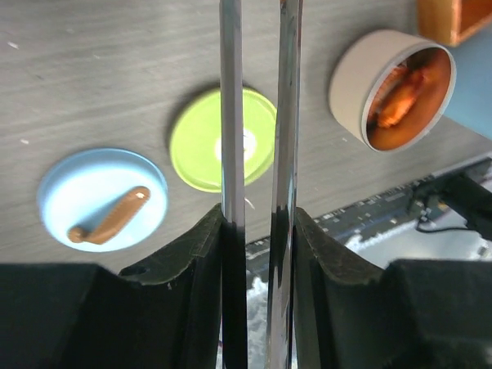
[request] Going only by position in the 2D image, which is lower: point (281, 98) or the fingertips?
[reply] the fingertips
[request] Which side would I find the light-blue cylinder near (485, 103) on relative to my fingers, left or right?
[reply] right
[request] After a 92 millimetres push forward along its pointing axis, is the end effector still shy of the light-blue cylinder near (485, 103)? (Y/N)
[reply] Y
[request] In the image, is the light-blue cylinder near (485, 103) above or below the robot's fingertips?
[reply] above
